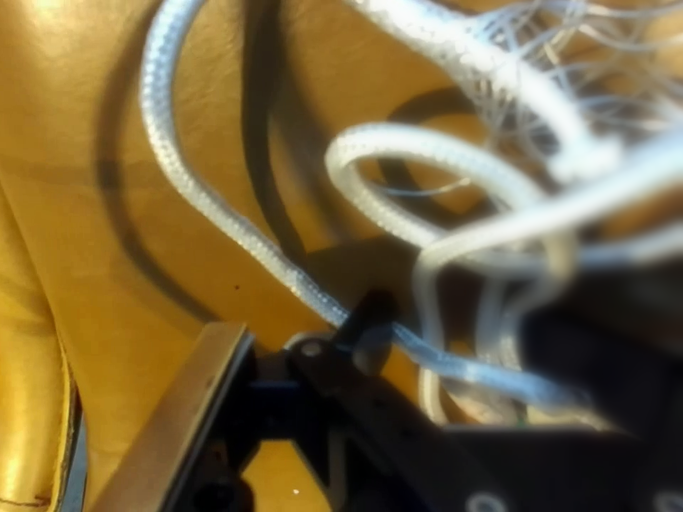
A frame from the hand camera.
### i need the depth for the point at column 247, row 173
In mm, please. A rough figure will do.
Roughly 143mm from the viewpoint.

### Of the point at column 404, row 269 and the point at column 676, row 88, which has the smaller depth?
The point at column 676, row 88 is nearer.

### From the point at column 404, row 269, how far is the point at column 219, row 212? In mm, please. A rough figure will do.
54mm or so.

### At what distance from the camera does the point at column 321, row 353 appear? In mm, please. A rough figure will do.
I'd estimate 118mm.

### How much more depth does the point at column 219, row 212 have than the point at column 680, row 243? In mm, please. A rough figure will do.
By about 35mm.

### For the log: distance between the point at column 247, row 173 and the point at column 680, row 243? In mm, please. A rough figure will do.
Roughly 107mm.

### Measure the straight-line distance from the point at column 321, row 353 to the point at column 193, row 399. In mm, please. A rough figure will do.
Straight line: 29mm.

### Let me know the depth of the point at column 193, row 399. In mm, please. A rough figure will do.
Its depth is about 103mm.

